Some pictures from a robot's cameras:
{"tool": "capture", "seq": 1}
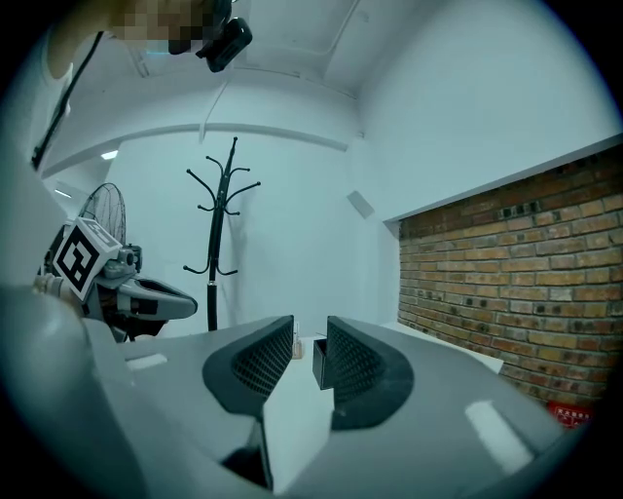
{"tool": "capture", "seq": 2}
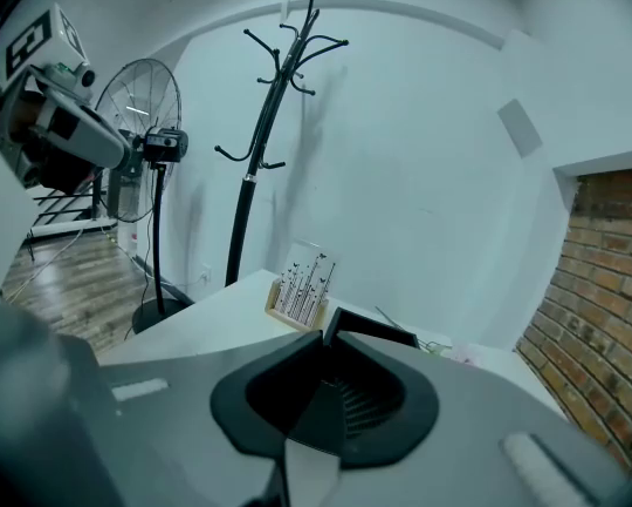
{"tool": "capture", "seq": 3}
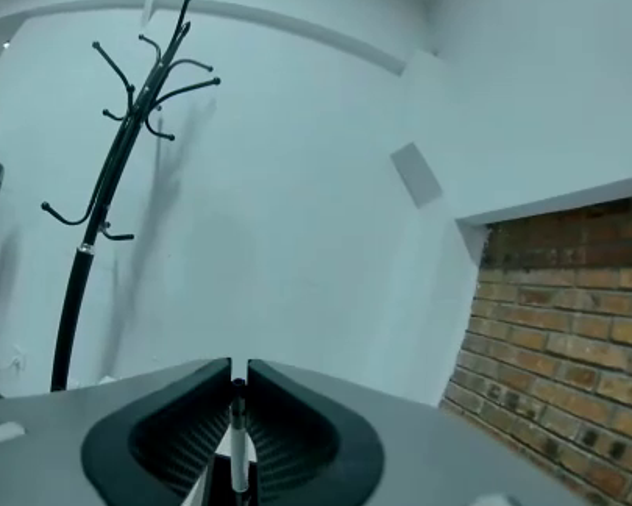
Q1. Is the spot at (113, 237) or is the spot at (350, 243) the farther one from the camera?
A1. spot at (350, 243)

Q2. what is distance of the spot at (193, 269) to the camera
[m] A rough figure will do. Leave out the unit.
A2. 0.68

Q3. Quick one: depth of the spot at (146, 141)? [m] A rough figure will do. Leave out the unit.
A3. 0.63

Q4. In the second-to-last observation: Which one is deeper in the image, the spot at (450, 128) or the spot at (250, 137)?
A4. spot at (250, 137)

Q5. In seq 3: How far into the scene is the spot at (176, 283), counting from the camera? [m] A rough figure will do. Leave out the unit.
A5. 0.66

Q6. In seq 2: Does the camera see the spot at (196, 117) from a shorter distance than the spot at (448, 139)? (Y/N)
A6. N.

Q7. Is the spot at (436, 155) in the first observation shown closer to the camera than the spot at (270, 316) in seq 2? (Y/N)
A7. N.

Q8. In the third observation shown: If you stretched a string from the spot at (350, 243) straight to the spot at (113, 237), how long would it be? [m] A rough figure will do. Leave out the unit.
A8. 0.73

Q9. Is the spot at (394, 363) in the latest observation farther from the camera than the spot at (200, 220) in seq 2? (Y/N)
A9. N.

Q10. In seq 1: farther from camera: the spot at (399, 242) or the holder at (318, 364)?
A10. spot at (399, 242)

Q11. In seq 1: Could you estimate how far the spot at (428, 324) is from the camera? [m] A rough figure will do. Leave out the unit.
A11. 0.68

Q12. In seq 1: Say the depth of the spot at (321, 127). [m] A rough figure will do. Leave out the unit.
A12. 1.08

